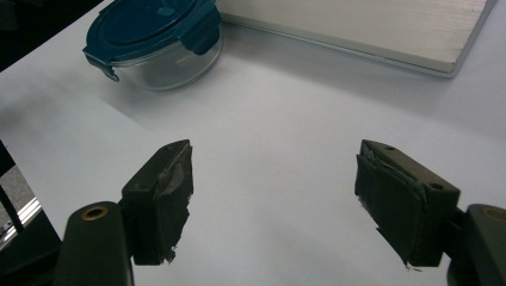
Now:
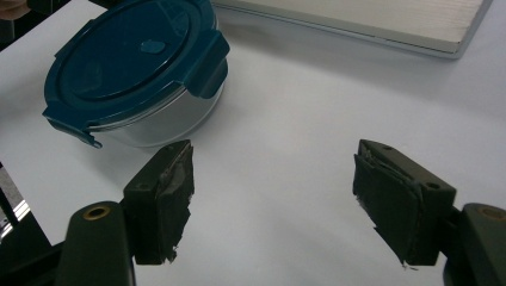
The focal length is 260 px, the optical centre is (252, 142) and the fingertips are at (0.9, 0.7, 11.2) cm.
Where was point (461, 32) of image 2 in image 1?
[455, 53]
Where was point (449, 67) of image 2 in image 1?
[444, 85]
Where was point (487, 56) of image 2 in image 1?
[480, 76]
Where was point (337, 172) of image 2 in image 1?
[335, 175]
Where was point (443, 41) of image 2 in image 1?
[438, 61]
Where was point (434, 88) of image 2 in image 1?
[431, 106]
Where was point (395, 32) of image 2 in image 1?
[394, 52]
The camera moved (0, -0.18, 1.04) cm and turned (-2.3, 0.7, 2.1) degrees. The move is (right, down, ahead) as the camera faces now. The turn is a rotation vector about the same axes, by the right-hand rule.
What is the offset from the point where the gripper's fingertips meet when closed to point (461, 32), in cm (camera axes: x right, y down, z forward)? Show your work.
Same point in image 1: (455, 53)
Lens distortion: small, but the point shifts too little to triangulate reliably
Depth by eye ≈ 19.0 cm
Right of the camera = (x - centre x) * depth / focal length = (461 - 252) * 19.0 / 260 = 15.3 cm
Down from the camera = (y - centre y) * depth / focal length = (32 - 142) * 19.0 / 260 = -8.0 cm
From the fingertips = (right, down, depth) - fingertips = (15.3, -8.0, 19.0) - (0.9, 0.7, 11.2) = (14.4, -8.7, 7.8) cm
Is that point where the fingertips would close? no
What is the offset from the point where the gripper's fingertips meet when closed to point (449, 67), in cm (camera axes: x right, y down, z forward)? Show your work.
Same point in image 1: (444, 85)
Lens distortion: small
Corrected for the turn = (444, 85) rotated by (2.3, -0.7, -2.1) degrees = (439, 68)
Shift in x = 439 - 449 = -10 px
Pixels from centre = 439 - 252 = 187 px
Depth = (focal length * move right - pixels from centre * move ahead) / shift = (260 * 0 - 187 * 1.04) / (-10) = (0 - 194.48) / (-10) = -194.48 / (-10) = 19.4 cm
Right of the camera = (x - centre x) * depth / focal length = (449 - 252) * 19.4 / 260 = 14.7 cm
Down from the camera = (y - centre y) * depth / focal length = (67 - 142) * 19.4 / 260 = -5.6 cm
From the fingertips = (right, down, depth) - fingertips = (14.7, -5.6, 19.4) - (0.9, 0.7, 11.2) = (13.8, -6.3, 8.2) cm
Is that point where the fingertips would close? no
